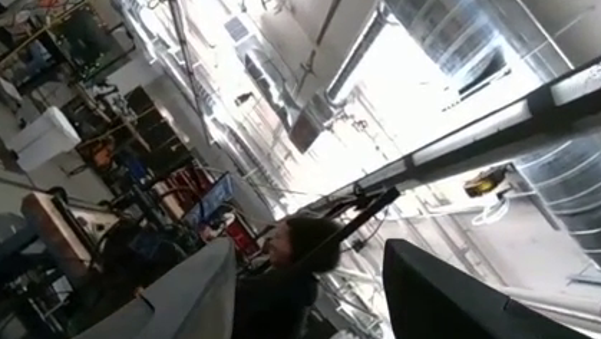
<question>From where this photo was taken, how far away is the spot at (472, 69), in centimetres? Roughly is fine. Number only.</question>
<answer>241</answer>
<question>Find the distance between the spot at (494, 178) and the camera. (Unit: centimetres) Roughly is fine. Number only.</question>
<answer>332</answer>
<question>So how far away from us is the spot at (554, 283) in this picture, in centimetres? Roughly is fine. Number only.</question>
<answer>334</answer>
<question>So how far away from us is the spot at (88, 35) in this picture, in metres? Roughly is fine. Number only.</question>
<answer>5.21</answer>
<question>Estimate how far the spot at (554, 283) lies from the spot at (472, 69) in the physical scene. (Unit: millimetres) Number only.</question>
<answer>1847</answer>
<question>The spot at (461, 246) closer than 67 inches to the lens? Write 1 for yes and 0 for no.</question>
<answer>0</answer>
